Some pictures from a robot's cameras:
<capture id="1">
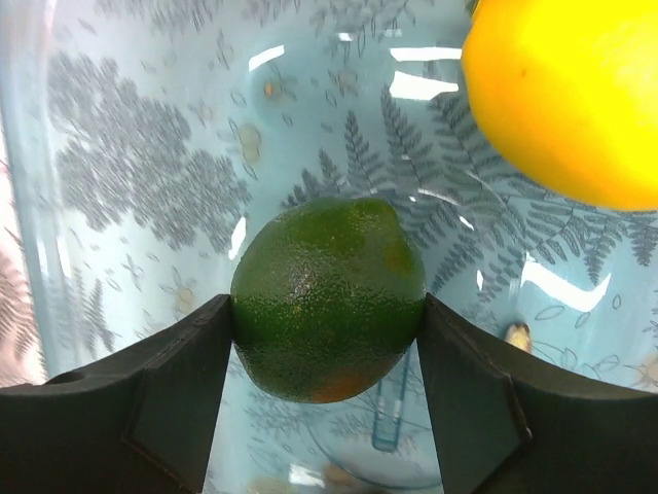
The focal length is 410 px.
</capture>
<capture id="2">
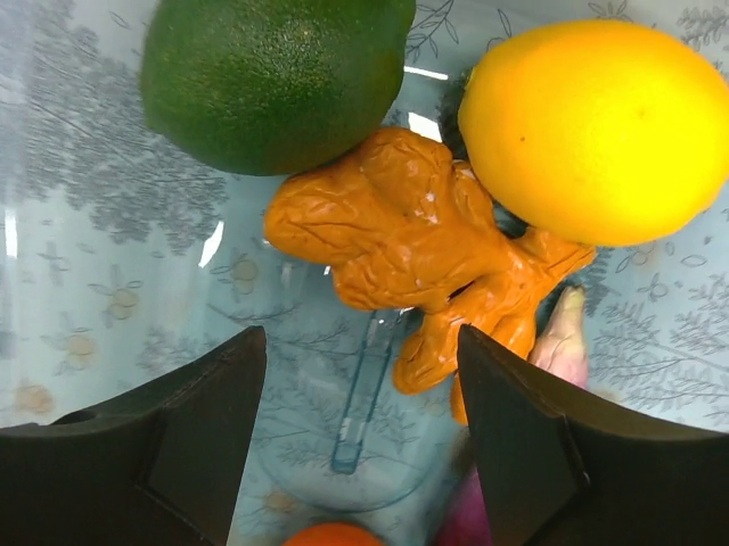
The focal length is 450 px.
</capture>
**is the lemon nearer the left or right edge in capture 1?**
right

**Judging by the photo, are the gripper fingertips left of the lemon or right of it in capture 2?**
left

